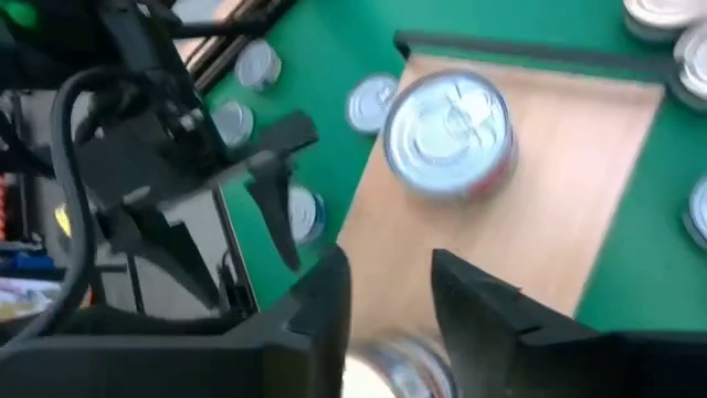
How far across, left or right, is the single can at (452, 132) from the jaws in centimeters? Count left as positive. -5.2
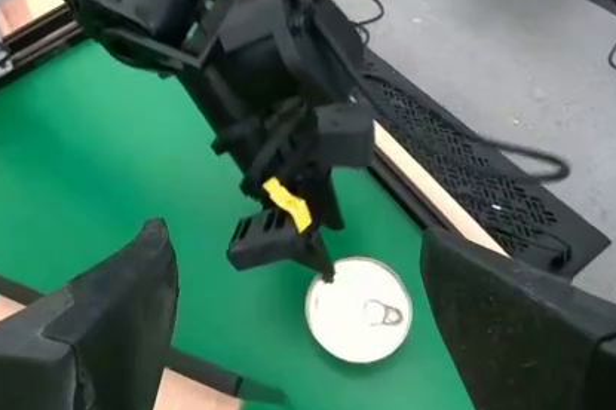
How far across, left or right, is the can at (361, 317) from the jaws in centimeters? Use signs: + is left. -7.2
